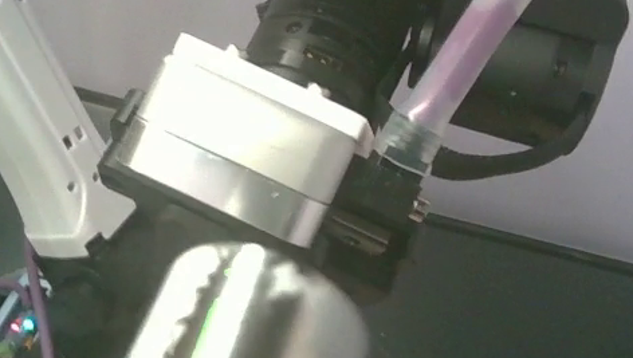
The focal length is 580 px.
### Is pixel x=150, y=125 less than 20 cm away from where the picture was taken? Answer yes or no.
Yes.

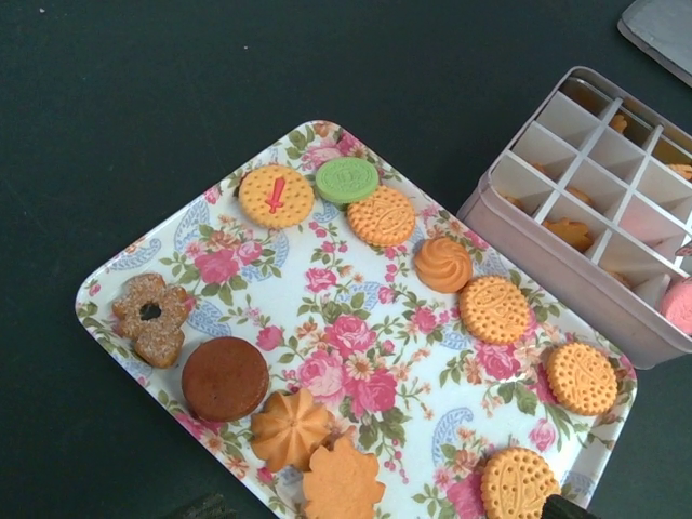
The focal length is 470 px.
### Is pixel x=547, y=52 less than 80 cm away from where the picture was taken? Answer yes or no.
Yes.

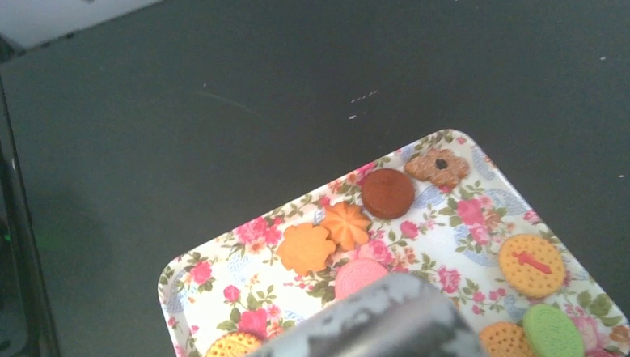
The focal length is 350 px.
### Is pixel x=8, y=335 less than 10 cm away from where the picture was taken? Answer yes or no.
No.

